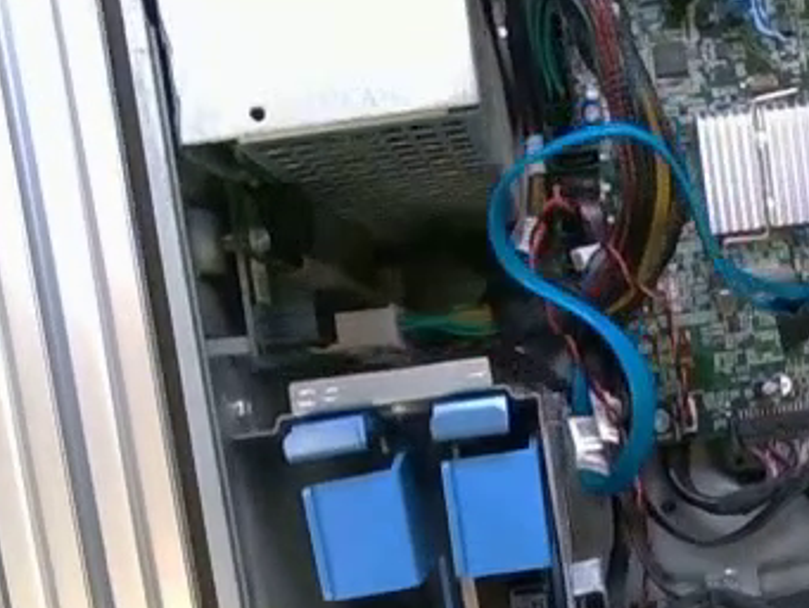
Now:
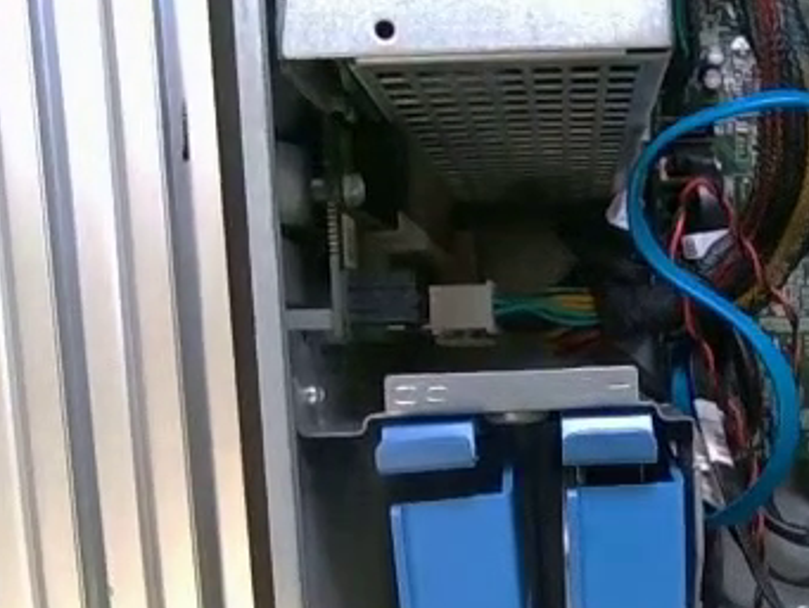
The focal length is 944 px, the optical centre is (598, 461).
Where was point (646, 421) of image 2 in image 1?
[500, 401]
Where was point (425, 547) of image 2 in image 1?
[333, 519]
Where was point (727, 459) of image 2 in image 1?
[614, 438]
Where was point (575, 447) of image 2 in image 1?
[443, 426]
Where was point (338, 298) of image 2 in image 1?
[251, 327]
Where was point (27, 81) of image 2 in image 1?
[9, 175]
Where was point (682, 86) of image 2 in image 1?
[567, 122]
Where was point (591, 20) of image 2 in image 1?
[417, 91]
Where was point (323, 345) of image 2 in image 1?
[252, 368]
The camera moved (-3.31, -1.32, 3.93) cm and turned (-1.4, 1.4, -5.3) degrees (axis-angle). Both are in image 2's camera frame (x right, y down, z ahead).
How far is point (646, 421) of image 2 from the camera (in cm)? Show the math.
Same point in image 1: (500, 401)
Lens distortion: small
Without the rotation = (500, 401) rotated by (1.4, -1.4, 5.3) degrees = (484, 368)
Disparity in x = 484 - 646 = -162 px
Pixels from centre = 484 - 598 = -114 px
Depth = (focal length × move right - pixels from centre × move ahead) / disparity = (944 × (-3.31) - (-114) × 3.93) / (-162) = (-3124.64 - (-448.02)) / (-162) = -2676.62 / (-162) = 16.5 cm
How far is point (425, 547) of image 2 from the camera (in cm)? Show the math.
Same point in image 1: (333, 519)
Lens distortion: small
Without the rotation = (333, 519) rotated by (1.4, -1.4, 5.3) degrees = (305, 470)
Disparity in x = 305 - 425 = -120 px
Pixels from centre = 305 - 598 = -293 px
Depth = (focal length × move right - pixels from centre × move ahead) / disparity = (944 × (-3.31) - (-293) × 3.93) / (-120) = (-3124.64 - (-1151.49)) / (-120) = -1973.15 / (-120) = 16.4 cm
